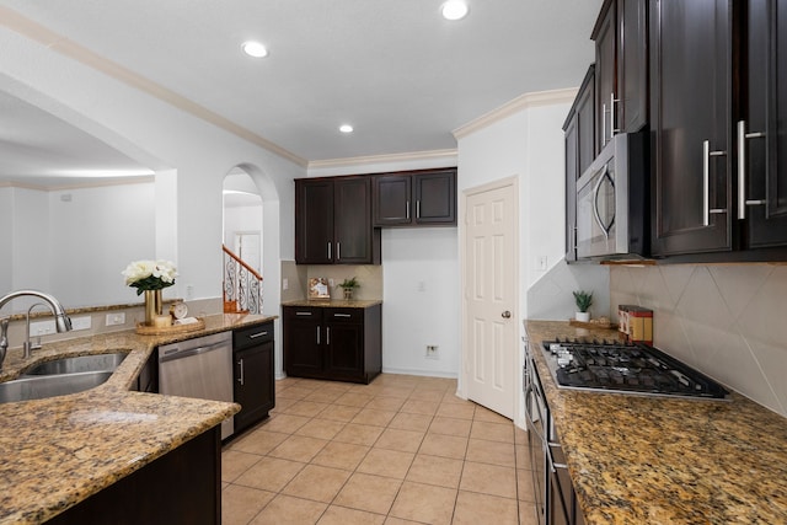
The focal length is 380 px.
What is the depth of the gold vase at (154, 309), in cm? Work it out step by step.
Opposite edges: (152, 290), (153, 325)
Physical size ~ 24.4 cm
Size in the image = sqrt((153 - 152)**2 + (325 - 290)**2) = 35 px
Distance = focal length * physical size / size in the image = 380 * 24.4 / 35 = 264.9 cm
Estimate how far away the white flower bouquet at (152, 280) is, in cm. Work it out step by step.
Opposite edges: (124, 282), (176, 269)
Physical size ~ 35.3 cm
Size in the image = sqrt((176 - 124)**2 + (282 - 269)**2) = 54 px
Distance = focal length * physical size / size in the image = 380 * 35.3 / 54 = 248.4 cm
